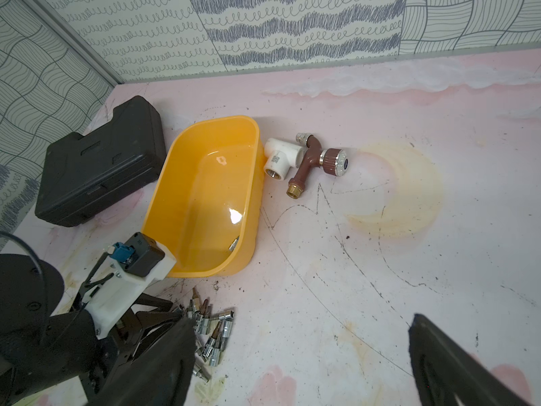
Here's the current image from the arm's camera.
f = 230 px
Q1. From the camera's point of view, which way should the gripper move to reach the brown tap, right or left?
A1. Right

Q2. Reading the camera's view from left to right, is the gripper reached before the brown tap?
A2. Yes

